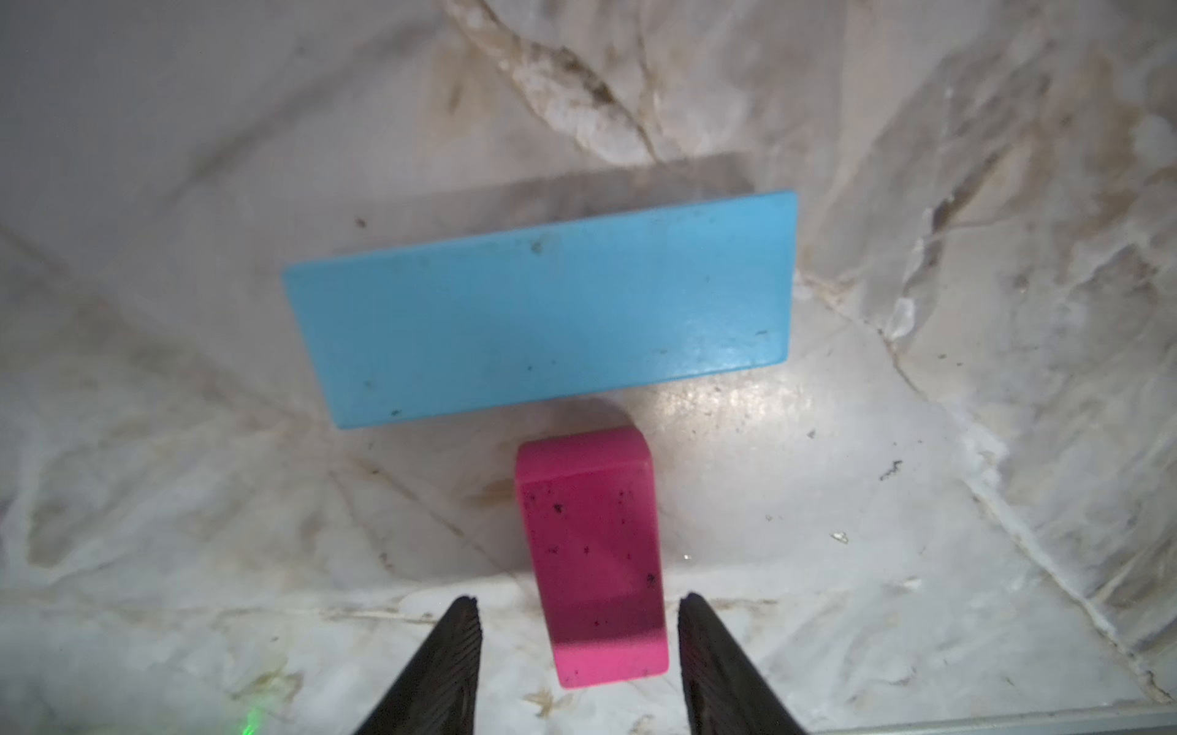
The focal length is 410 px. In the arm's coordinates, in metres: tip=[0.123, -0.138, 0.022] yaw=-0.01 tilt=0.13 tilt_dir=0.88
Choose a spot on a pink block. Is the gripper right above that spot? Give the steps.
Pink block: at (590, 528)
Where the gripper would land: (581, 614)
Gap right in the picture ≈ 0.002 m
Gap up in the picture ≈ 0.023 m
Picture right, in the arm's axes = (cos(yaw), sin(yaw)) = (cos(-0.01), sin(-0.01)) = (1.000, -0.010)
Picture up, in the arm's axes = (-sin(yaw), cos(yaw)) = (0.010, 1.000)
Move = gap right × picture right + gap up × picture up = 0.002 × (1.000, -0.010) + 0.023 × (0.010, 1.000) = (0.002, 0.023) m
Target = tip + move = (0.123, -0.138) + (0.002, 0.023) = (0.125, -0.115) m
Length of the move = √(0.002² + 0.023²) = 0.023 m
Lined up (within 0.02 m)? 0.023 ≥ 0.02, so no
